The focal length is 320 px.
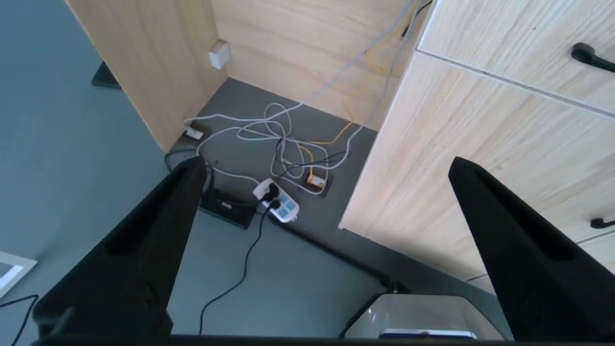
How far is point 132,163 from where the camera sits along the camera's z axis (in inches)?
43.01

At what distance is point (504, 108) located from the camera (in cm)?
44.9

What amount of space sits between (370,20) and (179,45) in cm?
57.5

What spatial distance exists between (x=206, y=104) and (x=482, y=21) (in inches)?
40.46

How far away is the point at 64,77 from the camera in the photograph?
124.8 cm

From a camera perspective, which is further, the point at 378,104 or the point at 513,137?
the point at 378,104

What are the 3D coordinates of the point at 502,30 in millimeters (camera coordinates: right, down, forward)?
(224, -169, 369)

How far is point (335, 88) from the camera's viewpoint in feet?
3.655

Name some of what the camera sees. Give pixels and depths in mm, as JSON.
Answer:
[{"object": "power strip", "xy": [282, 198], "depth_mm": 1047}, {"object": "wooden drawers", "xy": [520, 144], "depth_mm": 487}]

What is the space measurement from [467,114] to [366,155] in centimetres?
67.8

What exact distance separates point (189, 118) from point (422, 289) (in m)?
0.965

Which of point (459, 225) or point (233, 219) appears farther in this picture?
point (233, 219)

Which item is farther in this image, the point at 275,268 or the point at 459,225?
the point at 275,268

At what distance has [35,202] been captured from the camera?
1.004 meters

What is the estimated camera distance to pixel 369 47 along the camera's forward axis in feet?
3.065

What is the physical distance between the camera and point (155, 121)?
39.56 inches

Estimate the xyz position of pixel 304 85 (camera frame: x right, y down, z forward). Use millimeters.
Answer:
(-11, -332, 1157)

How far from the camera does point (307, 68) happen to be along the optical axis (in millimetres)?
1092
